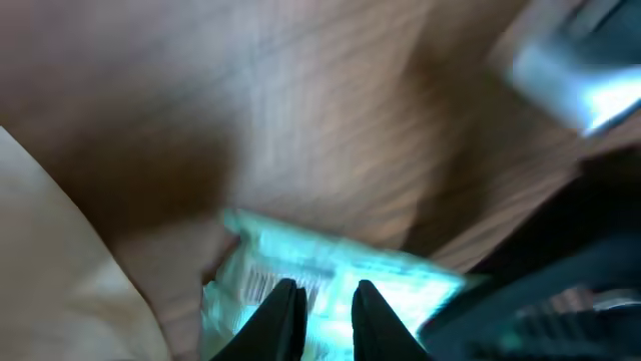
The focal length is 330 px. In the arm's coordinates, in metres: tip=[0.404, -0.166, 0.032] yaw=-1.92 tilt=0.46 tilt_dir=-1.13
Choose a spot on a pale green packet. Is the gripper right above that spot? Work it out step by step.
Pale green packet: pixel (283, 251)
Spot straight below the gripper: (304, 277)
Error right in the picture ≈ -0.006 m
Error up in the picture ≈ 0.008 m
Picture right, in the arm's axes = (cos(yaw), sin(yaw)) = (cos(-1.92), sin(-1.92)) = (-0.342, -0.940)
Picture up, in the arm's axes = (-sin(yaw), cos(yaw)) = (0.940, -0.342)
Move = error right · picture right + error up · picture up = -0.006 · (-0.342, -0.940) + 0.008 · (0.940, -0.342) = (0.010, 0.003) m
Target = tip + move = (0.404, -0.166) + (0.010, 0.003) = (0.414, -0.163) m
Length of the move = √(0.010² + 0.003²) = 0.010 m
Lined up (within 0.02 m)? 0.010 < 0.02, so yes
